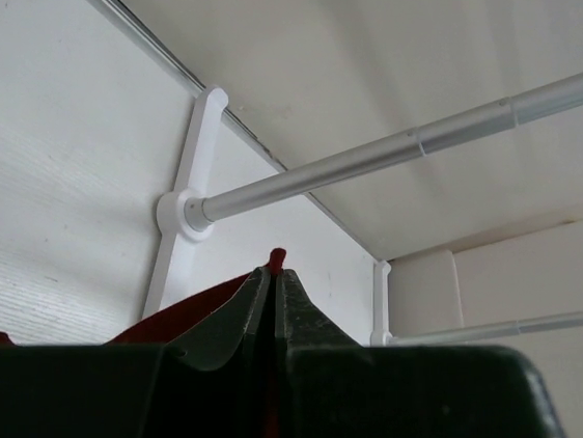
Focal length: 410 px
Say how far the point at (54,164) is from the point at (81,293). (Unit: centimetres) Round it. Don't use digits.
=> eleven centimetres
Depth comparison between the point at (81,293) and the point at (534,240): which is farther?
=> the point at (534,240)
distance camera the point at (46,47)
(Unit: centimetres) Round it. Don't use digits.
=> thirty-five centimetres
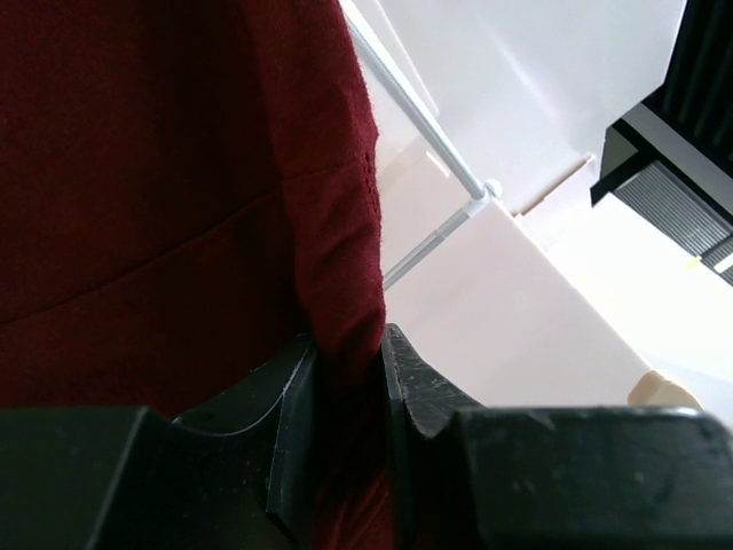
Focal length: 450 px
Say how far the point at (702,100) is from the point at (1,389). (Unit: centimetres) Round it. Don't use digits.
=> three hundred seventy-nine centimetres
Depth comparison between the point at (325,112) and the point at (64,131): which is farther?
=> the point at (64,131)
distance camera the point at (702,100)
(Unit: centimetres) Round it. Don't use digits.
=> two hundred ninety centimetres
